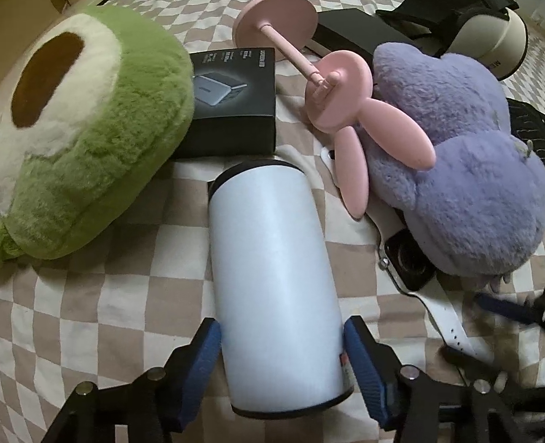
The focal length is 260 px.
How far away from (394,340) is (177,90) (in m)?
0.191

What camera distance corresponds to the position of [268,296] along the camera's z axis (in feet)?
0.362

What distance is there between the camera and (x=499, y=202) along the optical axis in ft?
0.327

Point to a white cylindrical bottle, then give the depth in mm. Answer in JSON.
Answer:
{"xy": [274, 288], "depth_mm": 111}

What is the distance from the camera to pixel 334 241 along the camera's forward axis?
17.5cm

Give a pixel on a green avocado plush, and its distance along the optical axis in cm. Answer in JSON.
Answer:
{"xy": [80, 136], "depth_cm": 8.2}

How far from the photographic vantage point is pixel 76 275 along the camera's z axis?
0.153 metres

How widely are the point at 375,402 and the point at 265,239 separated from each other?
0.085 m

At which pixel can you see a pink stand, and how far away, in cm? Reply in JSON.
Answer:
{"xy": [325, 90], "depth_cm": 17.8}

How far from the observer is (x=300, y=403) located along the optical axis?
0.287ft

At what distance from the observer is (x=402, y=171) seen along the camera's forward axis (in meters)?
0.140

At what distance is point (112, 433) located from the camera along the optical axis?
5.2 cm

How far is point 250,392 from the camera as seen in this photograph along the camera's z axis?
0.096 metres

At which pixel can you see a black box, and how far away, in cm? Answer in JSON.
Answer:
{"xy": [232, 103], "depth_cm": 16.6}

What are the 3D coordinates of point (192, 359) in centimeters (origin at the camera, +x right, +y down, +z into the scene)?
(-3.0, 5.0, 8.3)

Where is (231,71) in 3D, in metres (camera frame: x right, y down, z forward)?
(-0.033, -0.121, 0.180)

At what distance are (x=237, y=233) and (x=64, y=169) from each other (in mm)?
90

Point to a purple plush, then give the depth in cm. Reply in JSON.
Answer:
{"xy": [464, 170], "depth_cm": 11.2}

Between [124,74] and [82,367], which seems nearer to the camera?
[124,74]

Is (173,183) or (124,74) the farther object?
(173,183)

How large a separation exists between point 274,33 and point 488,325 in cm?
31.8

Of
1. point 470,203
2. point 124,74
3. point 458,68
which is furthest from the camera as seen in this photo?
point 458,68
